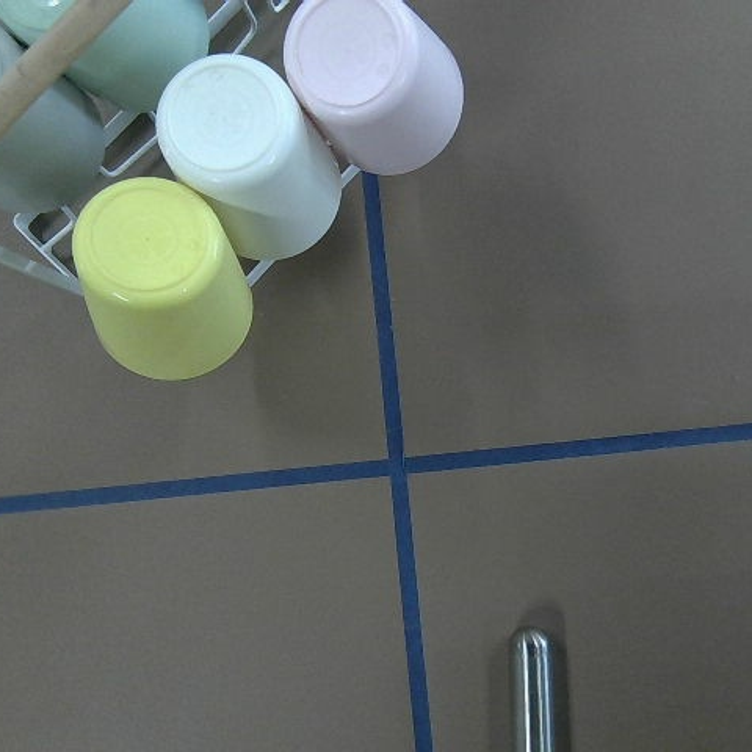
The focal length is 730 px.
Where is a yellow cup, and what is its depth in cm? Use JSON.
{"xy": [166, 290], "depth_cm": 28.7}
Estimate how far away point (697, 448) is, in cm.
43.1
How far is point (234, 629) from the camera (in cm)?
42.3
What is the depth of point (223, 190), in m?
0.297
